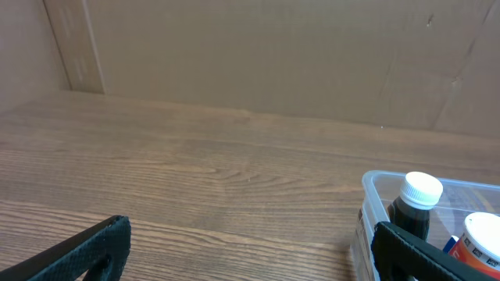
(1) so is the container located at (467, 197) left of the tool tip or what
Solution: No
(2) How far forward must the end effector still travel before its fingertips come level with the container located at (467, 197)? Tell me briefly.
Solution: Roughly 13.6 cm.
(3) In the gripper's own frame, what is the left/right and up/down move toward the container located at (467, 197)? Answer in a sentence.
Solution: The gripper should go 22.4 cm right and 9.4 cm down.
